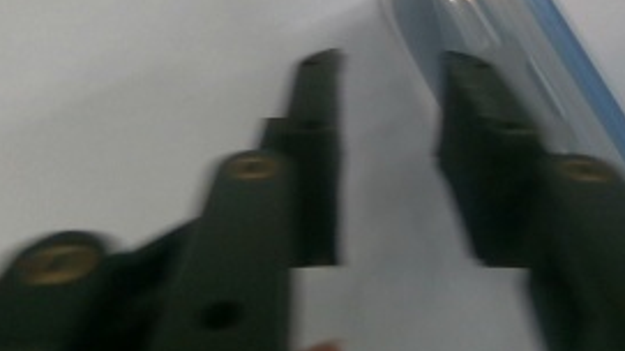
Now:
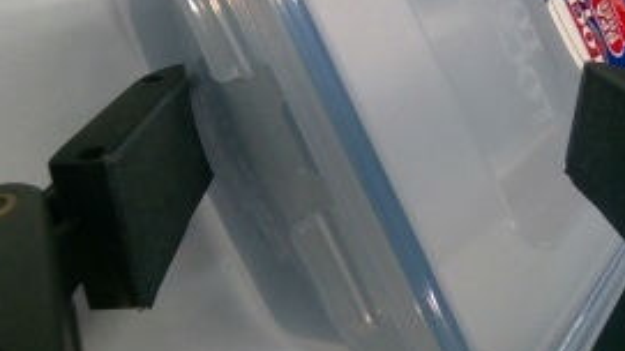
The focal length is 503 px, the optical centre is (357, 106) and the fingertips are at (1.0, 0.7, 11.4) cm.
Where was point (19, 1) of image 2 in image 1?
[319, 15]
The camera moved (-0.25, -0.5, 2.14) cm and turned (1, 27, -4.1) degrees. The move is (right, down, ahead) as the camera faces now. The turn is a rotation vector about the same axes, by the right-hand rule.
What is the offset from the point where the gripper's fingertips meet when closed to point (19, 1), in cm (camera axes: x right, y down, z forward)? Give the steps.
In image 1: (319, 15)
Lens distortion: too large to triangulate
Estimated depth ≈ 11.2 cm
Right of the camera = (x - centre x) × depth / focal length = (19 - 357) × 11.2 / 503 = -7.5 cm
Down from the camera = (y - centre y) × depth / focal length = (1 - 106) × 11.2 / 503 = -2.3 cm
Offset = (right, down, depth) - fingertips = (-7.5, -2.3, 11.2) - (1.0, 0.7, 11.4) = (-8.5, -3.0, -0.2) cm
Between the fingers? no
